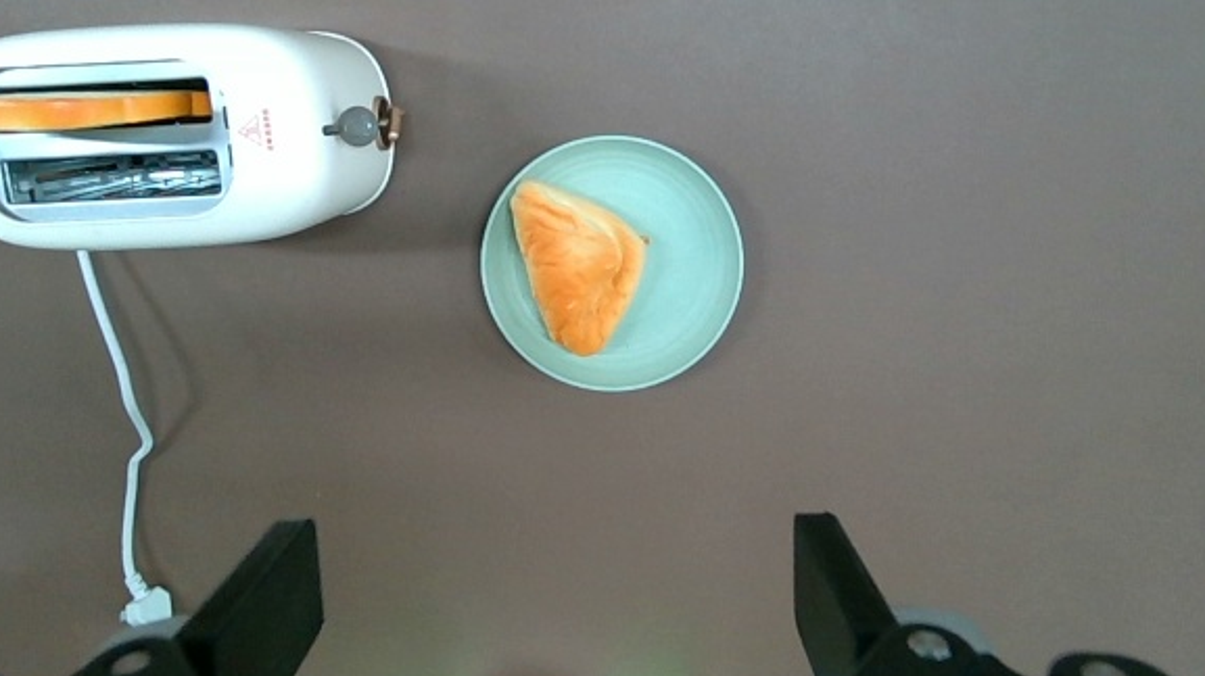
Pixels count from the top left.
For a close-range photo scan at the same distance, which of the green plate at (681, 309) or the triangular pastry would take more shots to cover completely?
the green plate

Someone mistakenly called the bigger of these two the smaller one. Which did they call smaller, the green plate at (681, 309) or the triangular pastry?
the green plate

